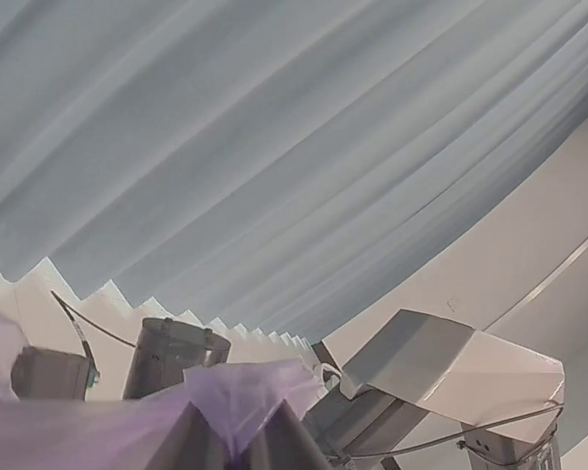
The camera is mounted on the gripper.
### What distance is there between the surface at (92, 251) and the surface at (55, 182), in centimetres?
23.3 centimetres

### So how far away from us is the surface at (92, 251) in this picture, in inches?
29.1 inches

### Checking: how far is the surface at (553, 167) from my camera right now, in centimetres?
250.1 centimetres

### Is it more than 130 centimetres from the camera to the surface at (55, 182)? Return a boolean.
False

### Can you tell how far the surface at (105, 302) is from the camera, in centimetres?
95.4 centimetres

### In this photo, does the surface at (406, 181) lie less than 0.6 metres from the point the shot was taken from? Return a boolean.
False

